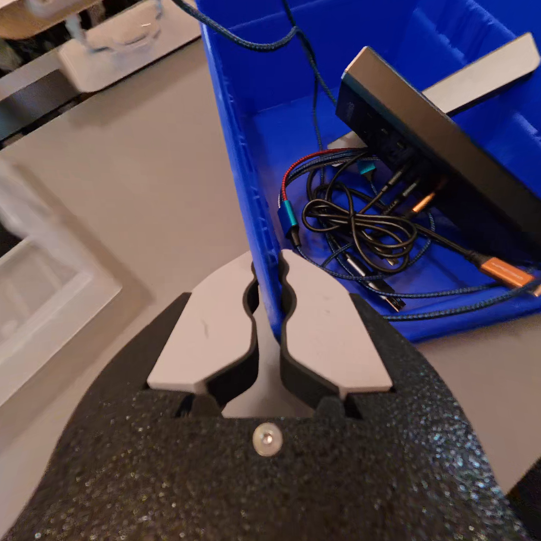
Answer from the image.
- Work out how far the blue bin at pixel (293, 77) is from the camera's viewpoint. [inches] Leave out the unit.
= 10.1
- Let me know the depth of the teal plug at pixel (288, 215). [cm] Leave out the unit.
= 18.2
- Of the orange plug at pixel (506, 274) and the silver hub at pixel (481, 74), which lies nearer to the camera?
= orange plug
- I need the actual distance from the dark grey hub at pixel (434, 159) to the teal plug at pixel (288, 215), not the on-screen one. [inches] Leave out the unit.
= 3.8
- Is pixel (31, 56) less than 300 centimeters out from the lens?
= Yes.
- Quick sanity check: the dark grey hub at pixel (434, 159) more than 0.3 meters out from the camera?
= No.
